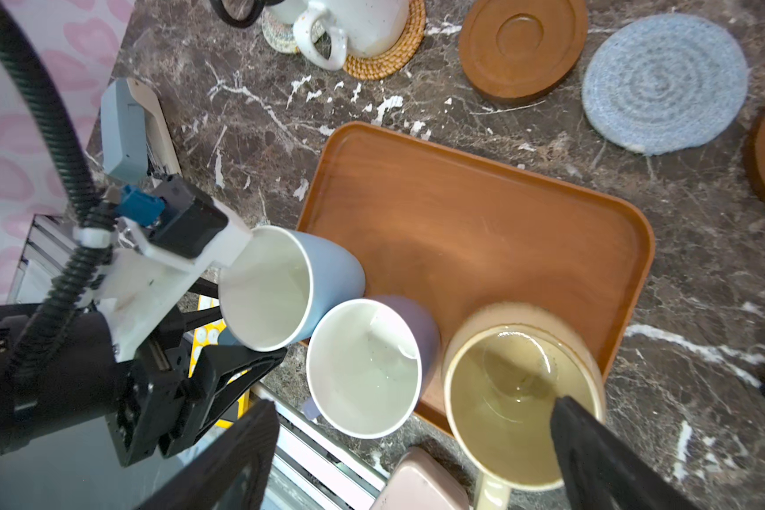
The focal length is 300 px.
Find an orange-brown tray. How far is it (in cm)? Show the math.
Location: (463, 232)
Opposite edges: (303, 208), (634, 306)
Apparent size = √((634 - 303)² + (306 - 208)²) = 345 px
True size ≈ 30.9 cm
Distance = focal length · true size / apparent size = 300 · 30.9 / 345 = 26.9 cm
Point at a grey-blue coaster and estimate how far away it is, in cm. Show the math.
Location: (667, 74)
Opposite edges: (650, 17), (679, 149)
Apparent size = √((679 - 650)² + (149 - 17)²) = 135 px
True size ≈ 10.4 cm
Distance = focal length · true size / apparent size = 300 · 10.4 / 135 = 23.1 cm
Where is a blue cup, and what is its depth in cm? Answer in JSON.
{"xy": [292, 275], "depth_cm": 25.5}
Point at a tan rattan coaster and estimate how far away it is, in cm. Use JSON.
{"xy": [378, 66], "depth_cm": 31.3}
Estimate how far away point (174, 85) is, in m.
0.416
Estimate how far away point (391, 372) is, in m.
0.274
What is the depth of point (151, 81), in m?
0.432
